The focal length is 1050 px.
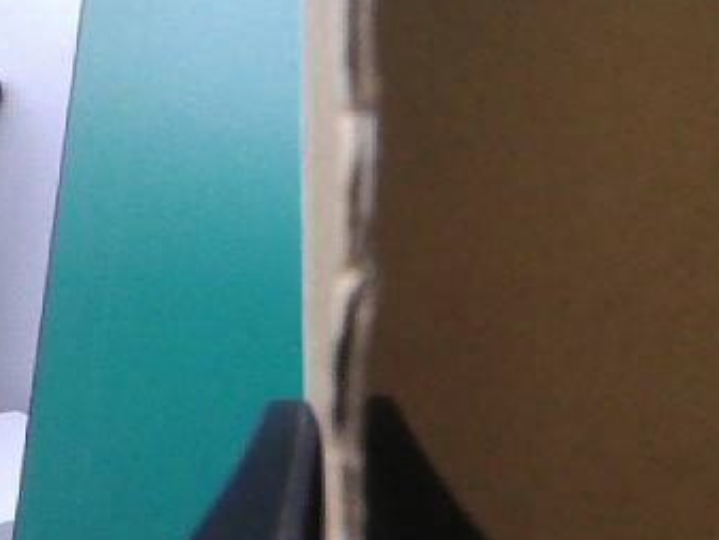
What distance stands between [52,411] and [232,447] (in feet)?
0.459

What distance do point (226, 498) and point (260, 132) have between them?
1.189ft

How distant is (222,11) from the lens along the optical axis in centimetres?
45.6

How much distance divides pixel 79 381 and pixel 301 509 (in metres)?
0.477

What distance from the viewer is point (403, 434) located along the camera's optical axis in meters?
0.107

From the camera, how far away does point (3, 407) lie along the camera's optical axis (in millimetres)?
2132

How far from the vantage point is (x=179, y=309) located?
1.616 ft

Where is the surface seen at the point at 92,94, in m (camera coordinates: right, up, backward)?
(-0.135, 0.089, -0.522)

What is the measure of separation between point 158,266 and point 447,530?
423mm

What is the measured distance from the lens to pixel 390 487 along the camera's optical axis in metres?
0.095

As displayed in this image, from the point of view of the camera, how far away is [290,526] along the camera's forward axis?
0.090 m

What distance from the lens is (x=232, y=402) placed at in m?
0.475

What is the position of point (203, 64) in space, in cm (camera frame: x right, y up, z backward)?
(-7.0, 9.3, -46.7)

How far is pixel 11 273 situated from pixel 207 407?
5.617 ft

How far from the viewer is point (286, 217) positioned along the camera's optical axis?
1.455ft

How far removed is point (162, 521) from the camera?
511 millimetres

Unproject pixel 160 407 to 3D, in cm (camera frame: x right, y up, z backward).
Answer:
(-9.5, -6.6, -50.6)
